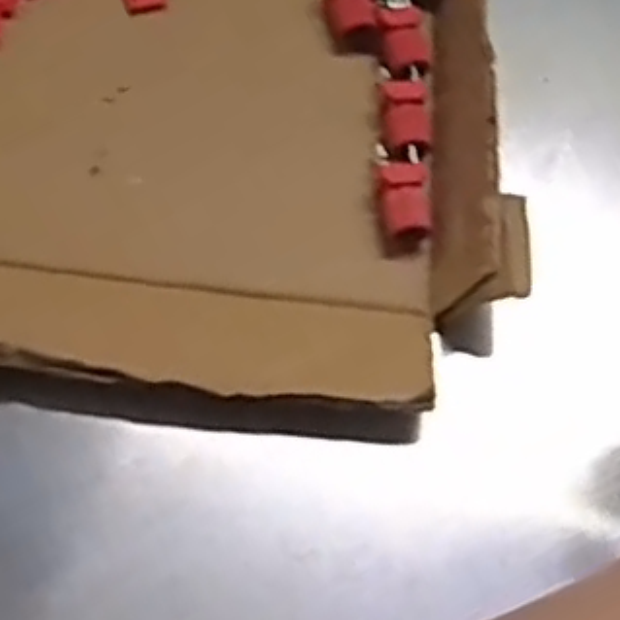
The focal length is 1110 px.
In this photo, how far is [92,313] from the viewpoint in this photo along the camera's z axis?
1.035ft

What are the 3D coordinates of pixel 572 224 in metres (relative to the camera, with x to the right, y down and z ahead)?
(0.130, -0.043, 0.551)

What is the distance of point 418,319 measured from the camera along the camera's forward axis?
13.14 inches

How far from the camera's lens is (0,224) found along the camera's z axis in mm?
329

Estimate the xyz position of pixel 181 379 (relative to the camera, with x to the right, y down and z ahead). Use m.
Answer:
(-0.035, 0.018, 0.305)

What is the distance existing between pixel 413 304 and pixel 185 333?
2.73 inches

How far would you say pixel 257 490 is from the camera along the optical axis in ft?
1.42

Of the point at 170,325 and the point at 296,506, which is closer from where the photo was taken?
the point at 170,325

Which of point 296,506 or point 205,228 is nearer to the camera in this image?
point 205,228

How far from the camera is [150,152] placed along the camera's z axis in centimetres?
34.6

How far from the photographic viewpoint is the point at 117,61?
0.36 metres

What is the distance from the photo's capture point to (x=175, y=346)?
0.31 metres

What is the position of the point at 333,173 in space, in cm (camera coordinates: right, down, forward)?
(0.7, -4.3, 35.1)

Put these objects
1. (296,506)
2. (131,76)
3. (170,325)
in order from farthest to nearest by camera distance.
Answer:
(296,506) → (131,76) → (170,325)

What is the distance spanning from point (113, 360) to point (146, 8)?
0.428 ft

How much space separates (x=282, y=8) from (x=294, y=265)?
0.322 feet

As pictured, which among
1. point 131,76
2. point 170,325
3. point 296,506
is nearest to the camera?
point 170,325

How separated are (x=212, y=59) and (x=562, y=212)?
24.8cm

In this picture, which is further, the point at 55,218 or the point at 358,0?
the point at 358,0

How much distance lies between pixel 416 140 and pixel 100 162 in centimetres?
10.0

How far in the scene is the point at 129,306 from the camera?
1.044ft

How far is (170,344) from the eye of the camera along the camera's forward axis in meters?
0.31
